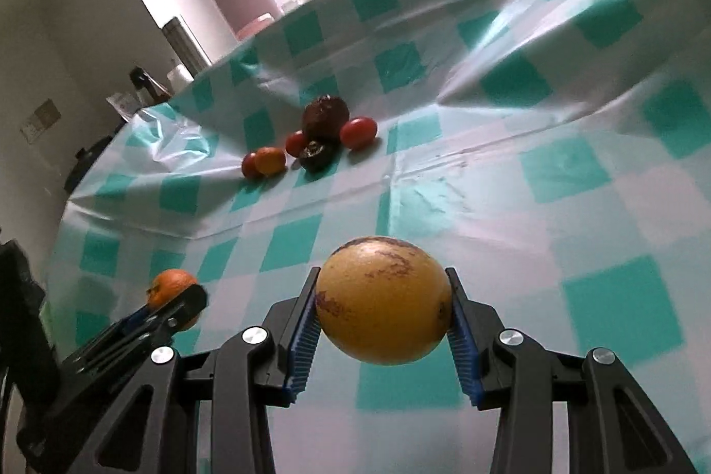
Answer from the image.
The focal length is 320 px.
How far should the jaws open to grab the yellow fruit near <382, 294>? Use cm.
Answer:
4.3
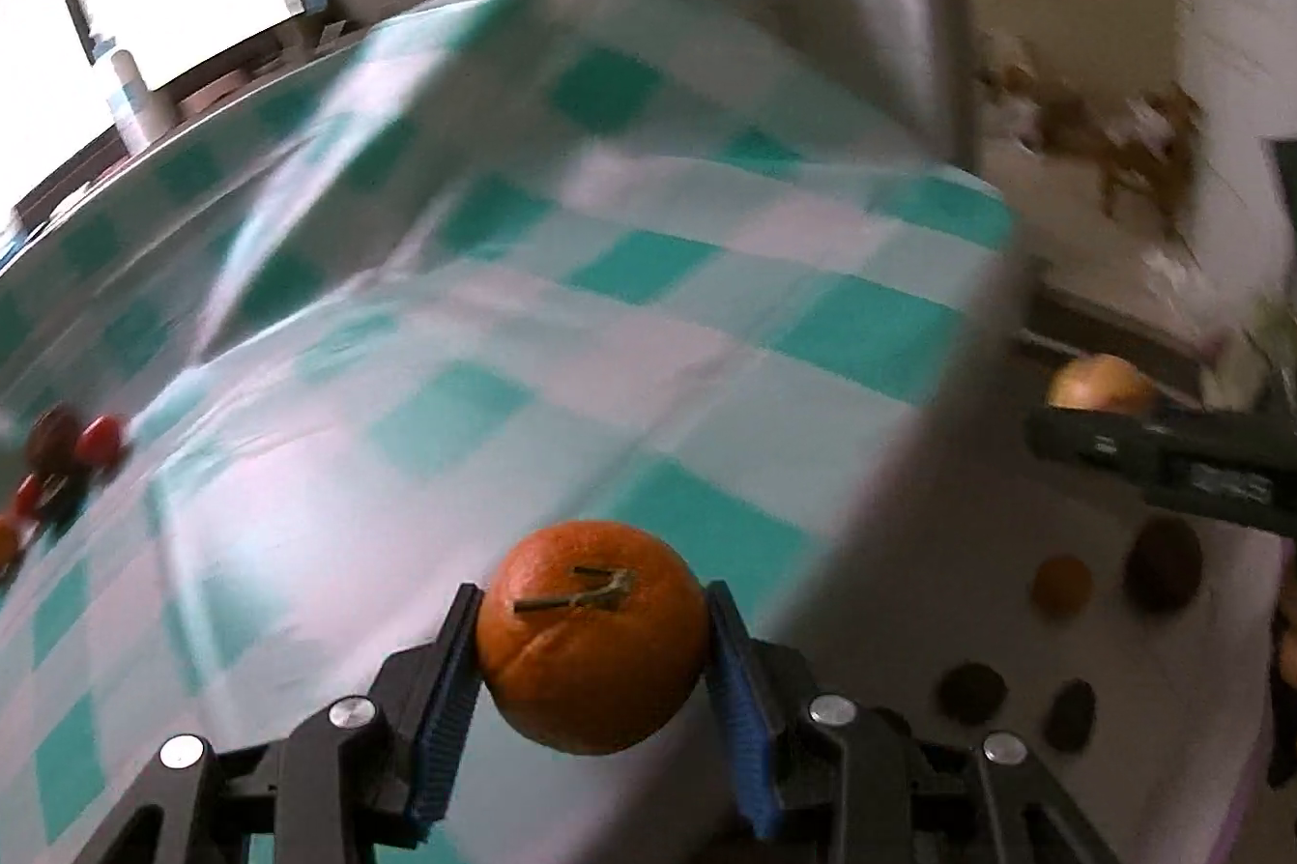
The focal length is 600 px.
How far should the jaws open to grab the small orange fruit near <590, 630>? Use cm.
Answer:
3.9
